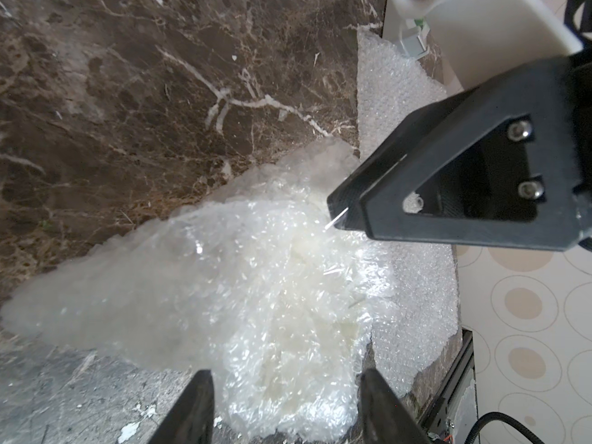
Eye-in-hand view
Query: what sideways move puts the gripper in line with the bubble wrap at x=411, y=335? Use cm.
Result: Right by 17.2 cm.
Query: How far must the end effector move forward until its tips are level with the bubble wrap at x=411, y=335? Use cm.
Result: 23.5 cm.
